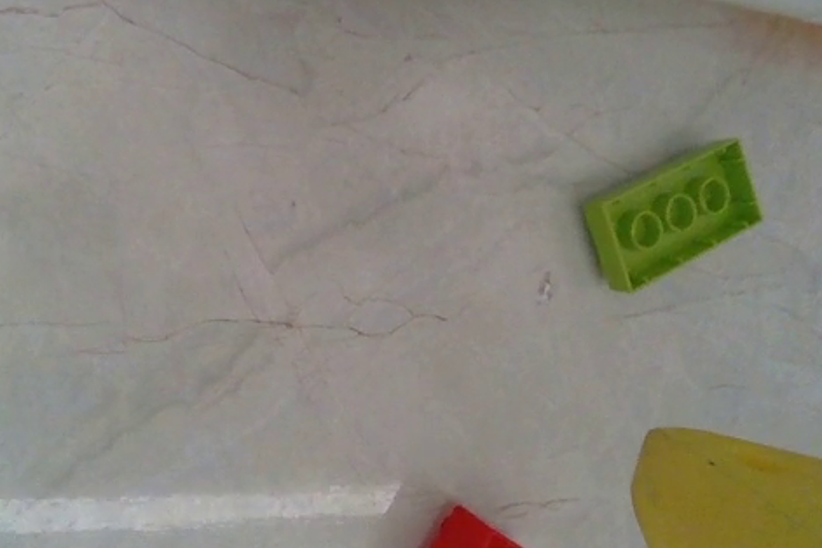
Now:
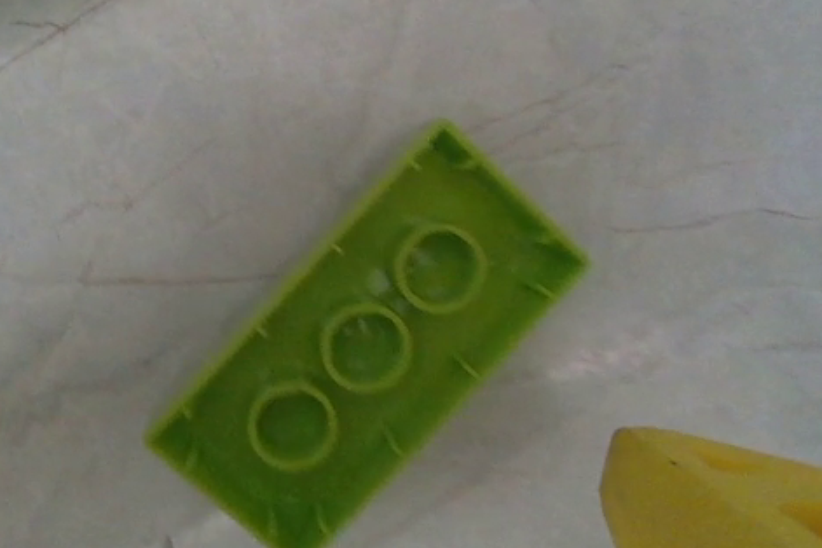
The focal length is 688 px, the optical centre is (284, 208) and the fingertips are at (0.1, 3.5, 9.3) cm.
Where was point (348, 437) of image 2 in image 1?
[660, 247]
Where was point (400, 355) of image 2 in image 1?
[691, 222]
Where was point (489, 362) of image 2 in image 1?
[718, 240]
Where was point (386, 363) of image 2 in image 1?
[685, 223]
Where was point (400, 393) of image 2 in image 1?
[686, 237]
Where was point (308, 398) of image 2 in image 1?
[656, 221]
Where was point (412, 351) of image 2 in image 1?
[695, 223]
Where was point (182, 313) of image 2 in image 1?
[598, 170]
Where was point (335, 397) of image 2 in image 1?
[661, 228]
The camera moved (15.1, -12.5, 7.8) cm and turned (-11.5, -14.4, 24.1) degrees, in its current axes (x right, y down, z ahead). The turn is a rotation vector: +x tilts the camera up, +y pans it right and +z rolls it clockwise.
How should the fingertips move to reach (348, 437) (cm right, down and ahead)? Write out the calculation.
Same point in image 1: (660, 247)
Lens distortion: small
Without the rotation = (660, 247) rotated by (11.5, 14.4, -24.1) degrees = (887, -133)
Disparity in y = -133 - 437 = -570 px
Pixels from centre = -133 - 208 = -341 px
Depth = (focal length * move down - pixels from centre * move ahead) / disparity = (688 * (-12.5) - (-341) * 7.8) / (-570) = (-8600 - (-2659.8)) / (-570) = -5940.2 / (-570) = 10.4 cm
Right of the camera = (x - centre x) * depth / focal length = (348 - 284) * 10.4 / 688 = 1.0 cm
Down from the camera = (y - centre y) * depth / focal length = (437 - 208) * 10.4 / 688 = 3.5 cm
From the fingertips = (right, down, depth) - fingertips = (1.0, 3.5, 10.4) - (0.1, 3.5, 9.3) = (0.9, 0.0, 1.1) cm
Between the fingers? maybe
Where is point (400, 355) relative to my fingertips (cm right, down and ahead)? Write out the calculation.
Same point in image 1: (691, 222)
Lens distortion: small
Without the rotation = (691, 222) rotated by (11.5, 14.4, -24.1) degrees = (922, -184)
Disparity in y = -184 - 355 = -539 px
Pixels from centre = -184 - 208 = -392 px
Depth = (focal length * move down - pixels from centre * move ahead) / disparity = (688 * (-12.5) - (-392) * 7.8) / (-539) = (-8600 - (-3057.6)) / (-539) = -5542.4 / (-539) = 10.3 cm
Right of the camera = (x - centre x) * depth / focal length = (400 - 284) * 10.3 / 688 = 1.7 cm
Down from the camera = (y - centre y) * depth / focal length = (355 - 208) * 10.3 / 688 = 2.2 cm
From the fingertips = (right, down, depth) - fingertips = (1.7, 2.2, 10.3) - (0.1, 3.5, 9.3) = (1.6, -1.3, 1.0) cm
Between the fingers? maybe
